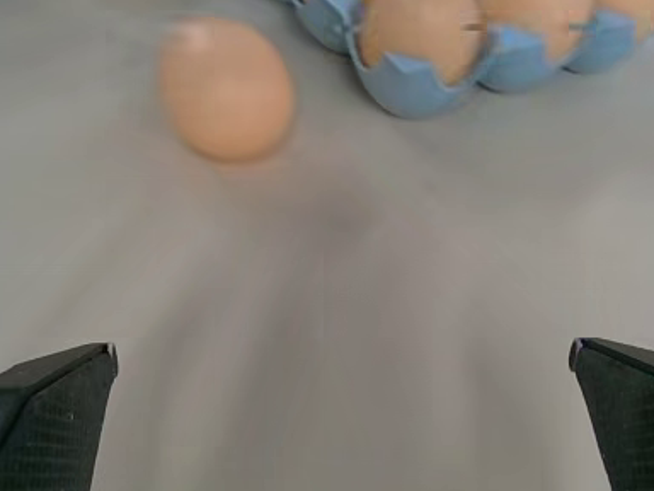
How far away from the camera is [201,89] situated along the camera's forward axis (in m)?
0.198

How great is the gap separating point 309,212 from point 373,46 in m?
0.061

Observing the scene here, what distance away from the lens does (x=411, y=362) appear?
0.172 meters

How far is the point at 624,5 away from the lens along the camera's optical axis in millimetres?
266

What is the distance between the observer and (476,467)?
0.146 meters

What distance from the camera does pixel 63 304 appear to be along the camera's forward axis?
0.581ft

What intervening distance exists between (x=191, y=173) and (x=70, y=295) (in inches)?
2.52

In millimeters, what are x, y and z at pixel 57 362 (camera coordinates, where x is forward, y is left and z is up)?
(87, 35, -15)

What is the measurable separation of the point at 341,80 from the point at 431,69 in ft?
0.202

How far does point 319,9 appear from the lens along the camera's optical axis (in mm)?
256

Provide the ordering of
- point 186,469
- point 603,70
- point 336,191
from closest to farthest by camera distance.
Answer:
point 186,469 < point 336,191 < point 603,70

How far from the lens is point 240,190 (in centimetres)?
22.1

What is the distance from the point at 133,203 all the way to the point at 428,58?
0.106 meters

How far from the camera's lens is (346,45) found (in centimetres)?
25.7

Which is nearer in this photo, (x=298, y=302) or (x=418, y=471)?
(x=418, y=471)

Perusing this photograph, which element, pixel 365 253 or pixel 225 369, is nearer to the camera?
pixel 225 369

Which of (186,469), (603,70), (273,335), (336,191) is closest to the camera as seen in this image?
(186,469)

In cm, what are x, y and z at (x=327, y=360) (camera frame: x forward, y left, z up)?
(17.0, 0.0, -2.9)

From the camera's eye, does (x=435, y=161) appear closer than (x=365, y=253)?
No

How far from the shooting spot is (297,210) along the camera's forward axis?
0.709 feet

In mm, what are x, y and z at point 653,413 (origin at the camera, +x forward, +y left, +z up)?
(81, -40, -21)

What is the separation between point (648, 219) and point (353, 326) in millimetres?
116

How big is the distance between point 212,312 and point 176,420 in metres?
0.035
